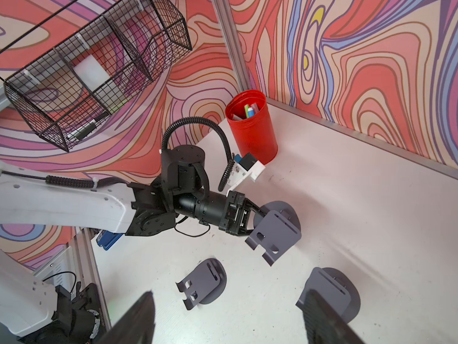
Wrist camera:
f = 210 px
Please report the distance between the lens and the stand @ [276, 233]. Seen from the camera, the stand @ [276, 233] lies at a depth of 34.0 cm.
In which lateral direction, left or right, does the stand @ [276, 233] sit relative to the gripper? Relative to the end effector, the stand @ [276, 233] falls on the right.
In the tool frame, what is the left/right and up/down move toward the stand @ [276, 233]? In the gripper's own frame, pointing the fingers straight at the stand @ [276, 233] calls for a shift of 7.1 cm to the right and 13.3 cm down.
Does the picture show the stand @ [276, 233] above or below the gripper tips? In the picture, the stand @ [276, 233] is above the gripper tips.
